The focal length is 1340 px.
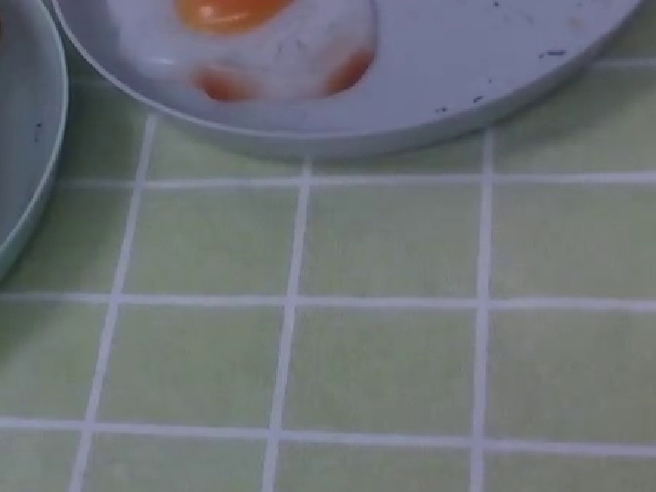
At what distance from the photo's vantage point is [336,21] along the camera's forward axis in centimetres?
39.9

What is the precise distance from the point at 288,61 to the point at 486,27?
0.186ft

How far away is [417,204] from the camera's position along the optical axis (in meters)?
0.367

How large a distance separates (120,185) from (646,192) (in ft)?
0.461

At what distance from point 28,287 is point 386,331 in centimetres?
10.0

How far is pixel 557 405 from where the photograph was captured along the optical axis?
0.327 metres

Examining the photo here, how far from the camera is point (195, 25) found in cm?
40.3

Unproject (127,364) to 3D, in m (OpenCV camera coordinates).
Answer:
(-0.052, 0.031, 0.346)

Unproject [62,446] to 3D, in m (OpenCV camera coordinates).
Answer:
(-0.067, 0.051, 0.333)

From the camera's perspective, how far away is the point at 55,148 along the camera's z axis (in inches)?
14.30

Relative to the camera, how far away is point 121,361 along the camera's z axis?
0.347 metres

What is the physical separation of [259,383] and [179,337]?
0.026m

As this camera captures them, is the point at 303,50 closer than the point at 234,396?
No

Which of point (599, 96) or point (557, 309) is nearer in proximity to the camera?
point (557, 309)

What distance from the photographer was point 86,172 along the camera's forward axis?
38.7cm

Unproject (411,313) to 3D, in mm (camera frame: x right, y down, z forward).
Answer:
(21, 17, 346)

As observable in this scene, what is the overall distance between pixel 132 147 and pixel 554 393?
0.142 meters

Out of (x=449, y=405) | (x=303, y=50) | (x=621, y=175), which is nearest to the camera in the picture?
(x=449, y=405)

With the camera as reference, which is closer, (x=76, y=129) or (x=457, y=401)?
(x=457, y=401)

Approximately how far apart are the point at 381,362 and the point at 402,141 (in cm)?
6.3

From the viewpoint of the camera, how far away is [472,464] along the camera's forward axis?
320 mm

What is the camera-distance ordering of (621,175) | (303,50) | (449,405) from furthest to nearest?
(303,50), (621,175), (449,405)

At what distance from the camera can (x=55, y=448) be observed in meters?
0.333
